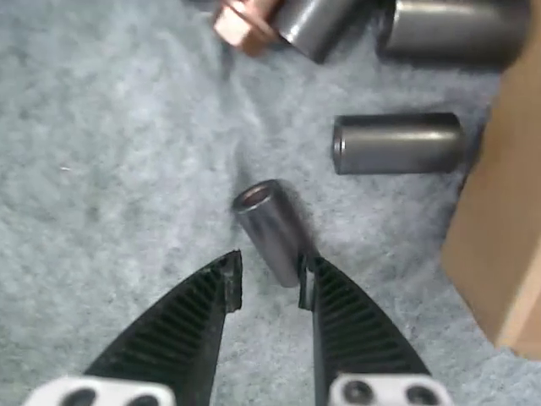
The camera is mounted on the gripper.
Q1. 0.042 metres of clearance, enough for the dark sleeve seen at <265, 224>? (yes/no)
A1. yes

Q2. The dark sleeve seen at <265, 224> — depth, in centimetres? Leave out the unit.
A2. 13.2

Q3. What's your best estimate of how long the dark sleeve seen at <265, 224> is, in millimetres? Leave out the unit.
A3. 33

